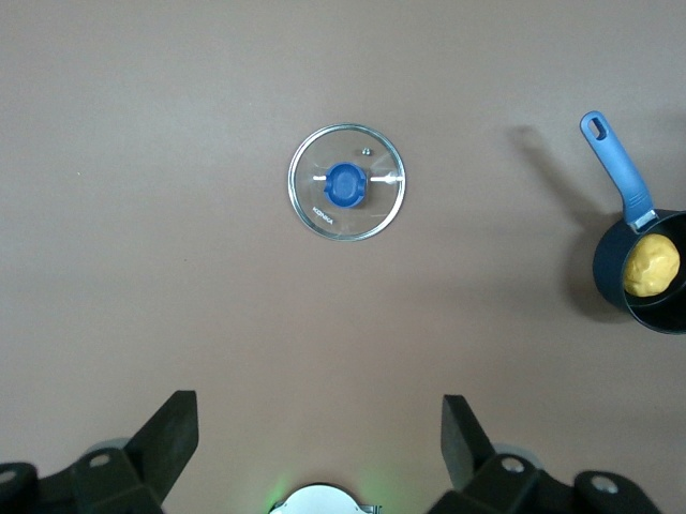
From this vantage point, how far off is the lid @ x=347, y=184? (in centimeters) 55.7 cm
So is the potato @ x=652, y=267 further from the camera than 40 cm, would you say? Yes
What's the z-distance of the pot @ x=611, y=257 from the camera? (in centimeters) 57.5 cm
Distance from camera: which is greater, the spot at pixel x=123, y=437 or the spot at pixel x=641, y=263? The spot at pixel x=123, y=437
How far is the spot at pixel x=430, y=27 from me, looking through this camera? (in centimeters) 57.2 cm
